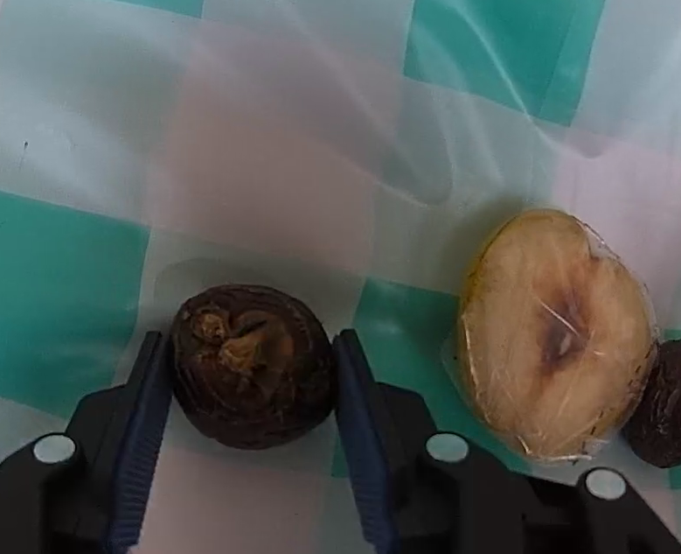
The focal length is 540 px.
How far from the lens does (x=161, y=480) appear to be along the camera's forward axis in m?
0.115

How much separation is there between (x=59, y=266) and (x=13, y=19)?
2.66 inches

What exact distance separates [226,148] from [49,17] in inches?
2.36

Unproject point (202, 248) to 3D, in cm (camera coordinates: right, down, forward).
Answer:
(-3.5, -0.7, 13.3)

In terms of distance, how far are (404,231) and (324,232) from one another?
0.89 inches

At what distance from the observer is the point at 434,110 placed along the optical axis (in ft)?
0.472

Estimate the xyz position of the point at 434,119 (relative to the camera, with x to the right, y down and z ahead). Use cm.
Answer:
(2.7, -4.3, 14.4)

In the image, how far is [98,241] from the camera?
0.403 ft

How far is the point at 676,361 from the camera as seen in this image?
0.135 m

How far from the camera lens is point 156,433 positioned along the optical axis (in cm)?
9.9

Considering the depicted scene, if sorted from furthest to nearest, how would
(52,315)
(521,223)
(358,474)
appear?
(521,223) → (52,315) → (358,474)

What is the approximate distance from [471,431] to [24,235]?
126 mm

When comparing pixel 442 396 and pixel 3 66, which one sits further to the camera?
pixel 442 396

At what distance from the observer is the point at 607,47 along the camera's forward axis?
0.133 metres

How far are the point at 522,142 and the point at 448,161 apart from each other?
0.081 feet

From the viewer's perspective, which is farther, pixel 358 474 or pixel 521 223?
pixel 521 223

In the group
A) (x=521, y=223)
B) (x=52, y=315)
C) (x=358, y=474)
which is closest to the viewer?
(x=358, y=474)

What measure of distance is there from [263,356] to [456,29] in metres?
0.101

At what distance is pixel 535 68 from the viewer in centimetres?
14.0

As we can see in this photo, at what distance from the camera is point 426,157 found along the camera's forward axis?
0.481ft

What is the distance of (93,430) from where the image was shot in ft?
0.258

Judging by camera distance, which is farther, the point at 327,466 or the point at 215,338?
the point at 327,466

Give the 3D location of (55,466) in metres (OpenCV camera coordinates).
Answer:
(-0.039, 0.028, 0.066)
